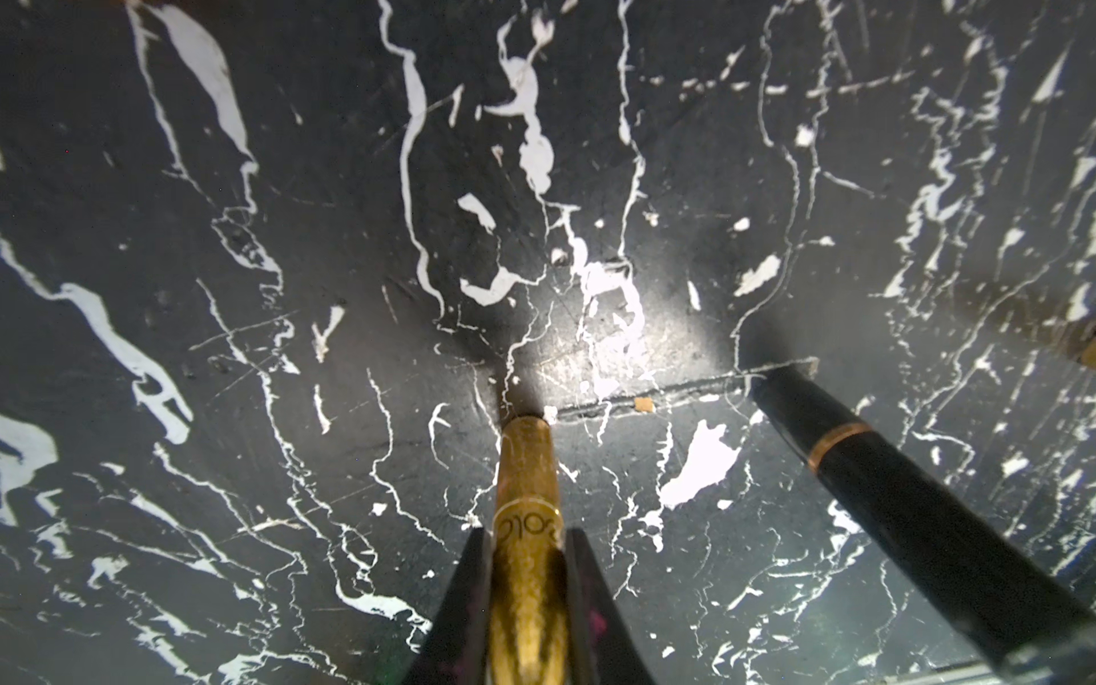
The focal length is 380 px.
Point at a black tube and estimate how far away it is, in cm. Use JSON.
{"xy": [862, 474], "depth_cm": 9.9}
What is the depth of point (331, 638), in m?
0.18
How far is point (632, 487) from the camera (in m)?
0.15
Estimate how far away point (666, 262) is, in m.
0.11
